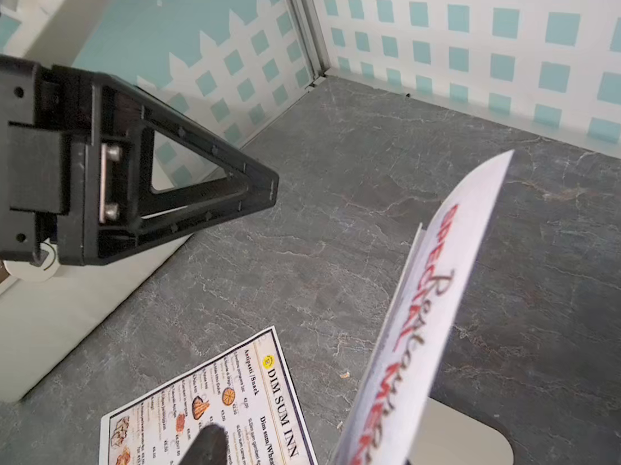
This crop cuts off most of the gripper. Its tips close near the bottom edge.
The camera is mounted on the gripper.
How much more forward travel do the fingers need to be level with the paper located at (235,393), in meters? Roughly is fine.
0.21 meters or so.
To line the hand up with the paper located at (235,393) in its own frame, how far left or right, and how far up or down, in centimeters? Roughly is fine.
Move 6 centimeters to the left and 20 centimeters down.
